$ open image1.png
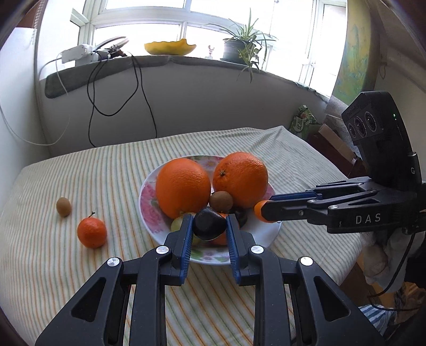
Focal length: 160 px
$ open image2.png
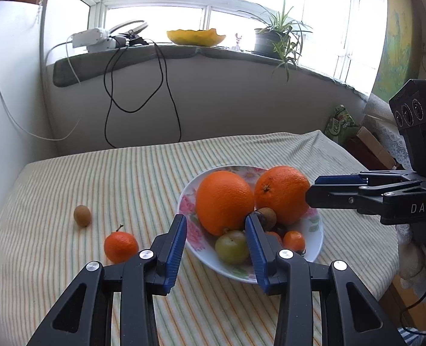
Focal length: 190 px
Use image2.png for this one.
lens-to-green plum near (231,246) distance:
151 mm.
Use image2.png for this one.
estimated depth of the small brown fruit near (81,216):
181 mm.
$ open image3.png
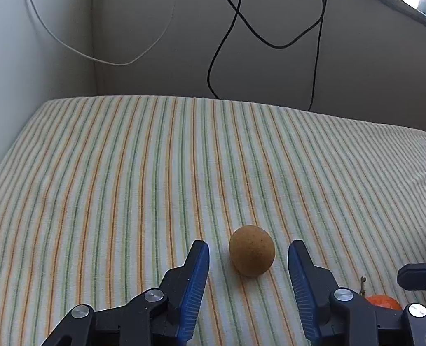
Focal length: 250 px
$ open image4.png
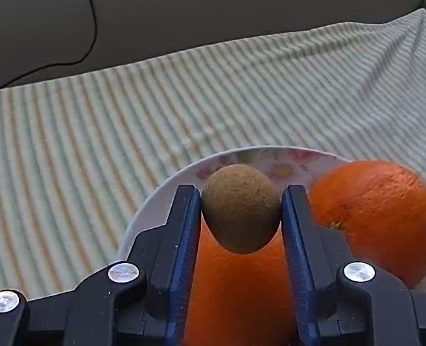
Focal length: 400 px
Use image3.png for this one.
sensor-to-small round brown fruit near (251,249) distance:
123 mm.
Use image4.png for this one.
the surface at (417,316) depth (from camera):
67 mm.
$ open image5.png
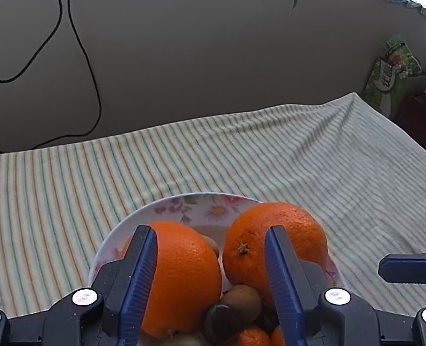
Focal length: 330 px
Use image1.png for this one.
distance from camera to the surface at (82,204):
180 mm.
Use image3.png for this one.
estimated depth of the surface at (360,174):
195 mm.
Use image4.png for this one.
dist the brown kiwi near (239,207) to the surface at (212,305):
50 mm.
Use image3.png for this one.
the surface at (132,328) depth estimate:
60 mm.
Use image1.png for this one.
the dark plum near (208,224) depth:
106 mm.
